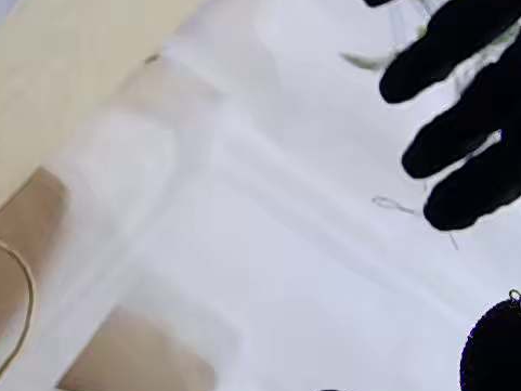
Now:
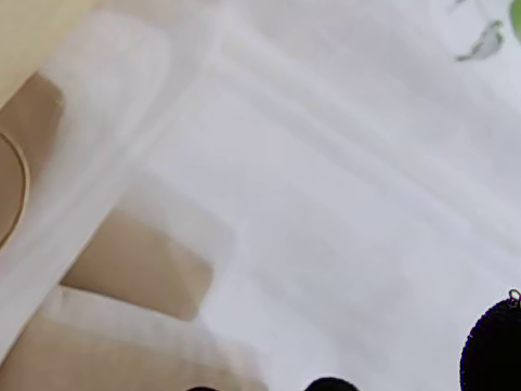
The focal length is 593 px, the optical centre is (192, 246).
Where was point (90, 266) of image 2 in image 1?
[91, 369]
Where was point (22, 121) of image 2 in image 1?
[25, 217]
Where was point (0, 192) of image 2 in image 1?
out of view
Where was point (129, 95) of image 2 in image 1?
[133, 191]
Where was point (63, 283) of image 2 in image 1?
[61, 386]
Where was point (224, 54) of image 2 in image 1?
[228, 152]
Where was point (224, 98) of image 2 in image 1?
[227, 194]
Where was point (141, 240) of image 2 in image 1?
[141, 340]
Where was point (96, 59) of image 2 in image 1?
[101, 155]
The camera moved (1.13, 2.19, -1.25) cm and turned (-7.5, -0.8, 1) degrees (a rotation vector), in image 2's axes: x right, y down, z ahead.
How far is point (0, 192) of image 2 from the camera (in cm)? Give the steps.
In image 1: out of view, so can't triangulate
Depth ≈ 57.4 cm
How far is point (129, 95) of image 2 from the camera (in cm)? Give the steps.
In image 1: (133, 191)
Lens distortion: small
With the camera's turn undone = (133, 191) rotated by (7.5, 0.8, -1) degrees = (139, 112)
Shift in y = 112 - 95 = 17 px
Pixels from centre = 112 - 246 = -134 px
Depth = (focal length × move down - pixels from centre × move ahead) / shift = (593 × 2.19 - (-134) × (-1.25)) / 17 = (1298.67 - 167.5) / 17 = 1131.17 / 17 = 66.5 cm
